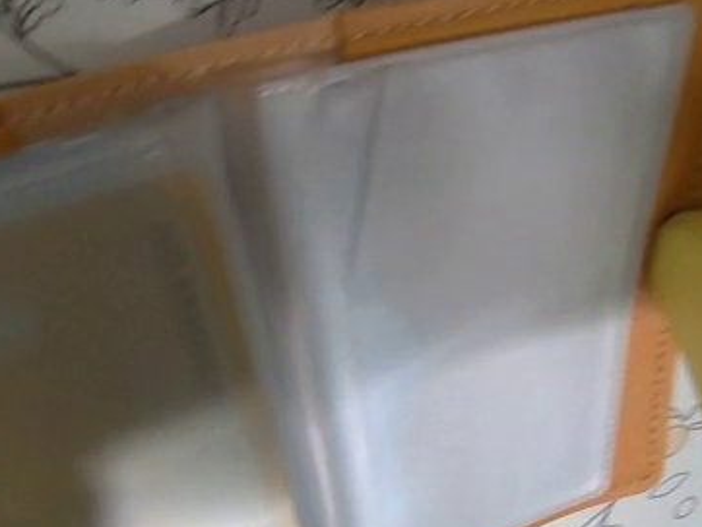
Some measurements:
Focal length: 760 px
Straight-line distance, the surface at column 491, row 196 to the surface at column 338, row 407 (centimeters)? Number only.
3.9
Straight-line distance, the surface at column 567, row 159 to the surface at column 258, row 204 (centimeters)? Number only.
5.2
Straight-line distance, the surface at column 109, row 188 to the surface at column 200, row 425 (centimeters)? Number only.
3.3
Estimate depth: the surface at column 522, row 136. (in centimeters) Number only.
11.7
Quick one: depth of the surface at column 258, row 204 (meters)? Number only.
0.097
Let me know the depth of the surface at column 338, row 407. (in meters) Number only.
0.115
